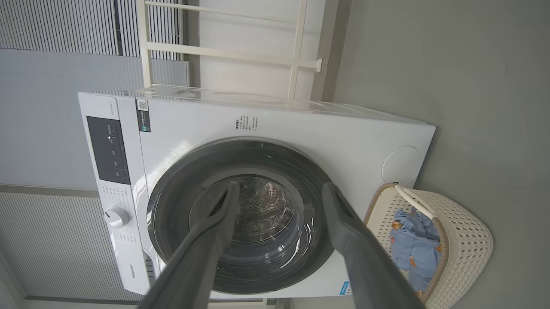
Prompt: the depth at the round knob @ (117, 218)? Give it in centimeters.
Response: ~48.9 centimeters.

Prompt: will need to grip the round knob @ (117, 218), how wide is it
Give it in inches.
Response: ~2.0 inches.

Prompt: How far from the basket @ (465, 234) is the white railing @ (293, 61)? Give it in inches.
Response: ~37.1 inches.

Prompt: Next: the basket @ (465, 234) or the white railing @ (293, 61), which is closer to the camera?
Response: The basket.

